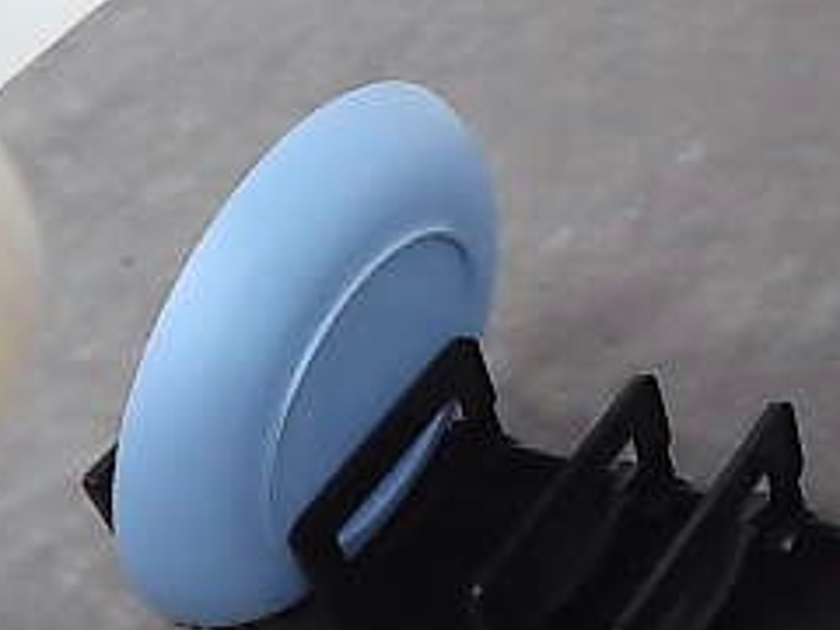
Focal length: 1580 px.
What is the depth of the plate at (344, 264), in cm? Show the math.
True size ≈ 18.4 cm
Edge pixels: (135, 585), (456, 117)
Apparent size = √((456 − 135)² + (585 − 117)²) = 568 px
Depth = focal length × true size / apparent size = 1580 × 18.4 / 568 = 51.2 cm
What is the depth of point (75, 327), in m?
0.82
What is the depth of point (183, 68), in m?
1.00
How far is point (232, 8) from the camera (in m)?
1.04
